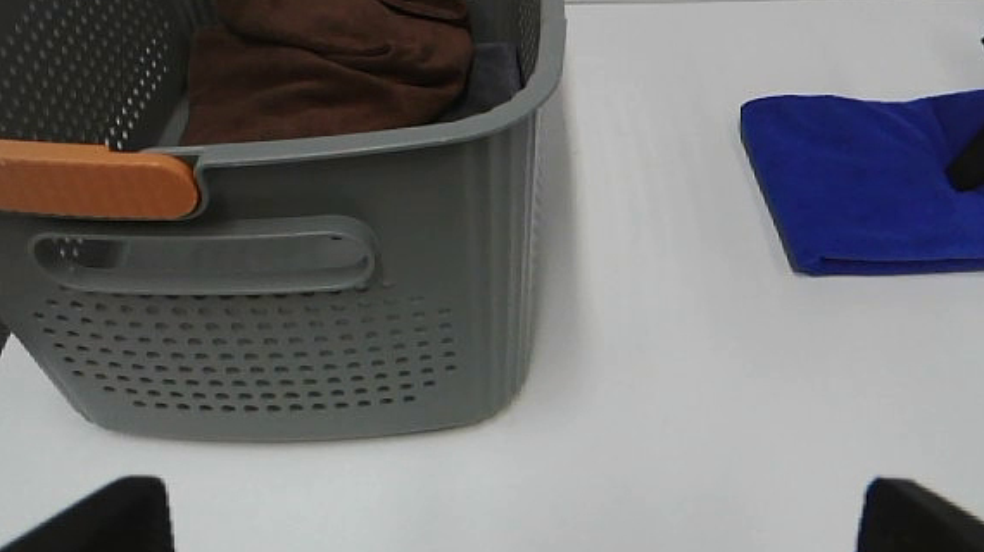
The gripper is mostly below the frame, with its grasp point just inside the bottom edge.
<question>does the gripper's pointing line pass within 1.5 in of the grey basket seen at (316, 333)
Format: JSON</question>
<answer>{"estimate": false}</answer>
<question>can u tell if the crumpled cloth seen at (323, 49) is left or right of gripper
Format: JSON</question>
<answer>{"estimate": "left"}</answer>
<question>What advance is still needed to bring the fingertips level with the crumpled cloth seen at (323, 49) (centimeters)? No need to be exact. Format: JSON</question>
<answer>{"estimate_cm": 41}</answer>
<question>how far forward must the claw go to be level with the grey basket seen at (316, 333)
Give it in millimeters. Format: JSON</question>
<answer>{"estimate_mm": 196}</answer>
